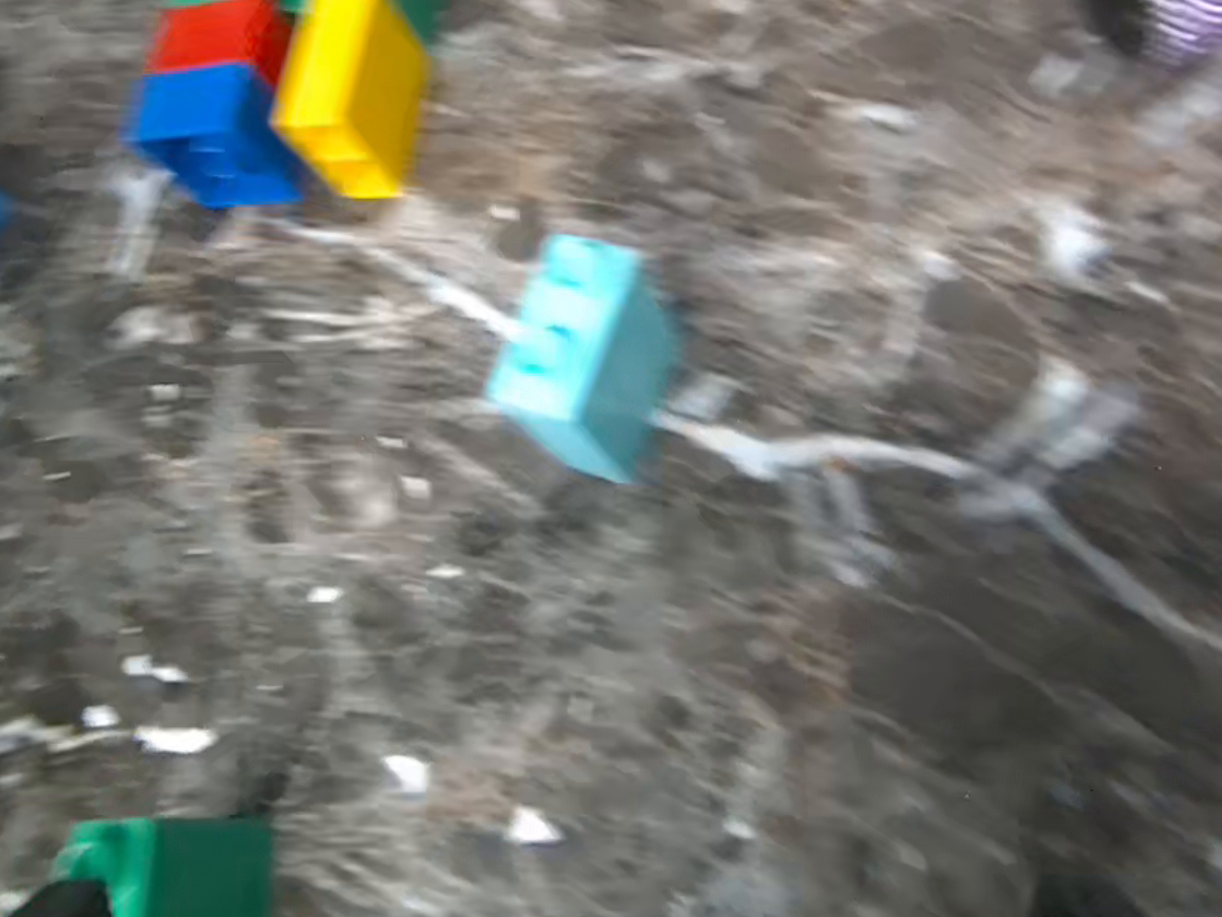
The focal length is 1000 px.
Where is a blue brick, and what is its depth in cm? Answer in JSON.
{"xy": [206, 134], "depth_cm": 24.5}
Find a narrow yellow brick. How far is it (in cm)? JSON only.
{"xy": [354, 79], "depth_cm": 23.4}
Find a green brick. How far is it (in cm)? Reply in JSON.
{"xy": [187, 874], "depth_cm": 17.8}
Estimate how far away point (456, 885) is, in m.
0.188
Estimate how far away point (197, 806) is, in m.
0.213
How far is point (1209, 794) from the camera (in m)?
0.153
